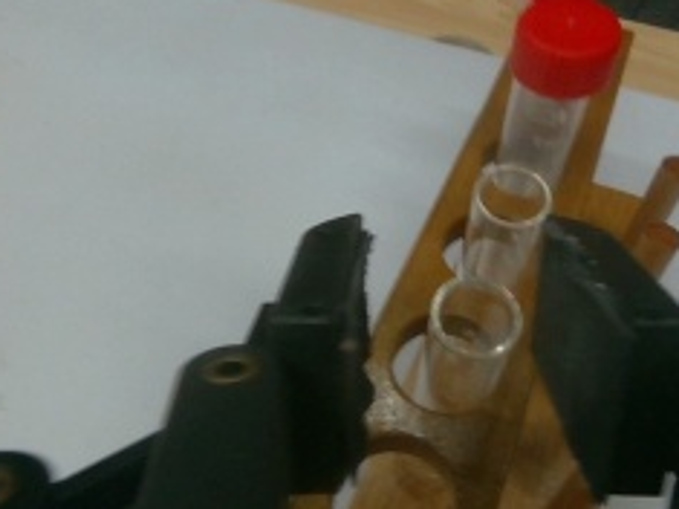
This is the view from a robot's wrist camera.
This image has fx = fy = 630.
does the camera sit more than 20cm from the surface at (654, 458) No
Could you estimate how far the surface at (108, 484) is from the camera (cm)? About 6.7cm
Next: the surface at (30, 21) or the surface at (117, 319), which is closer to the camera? The surface at (117, 319)
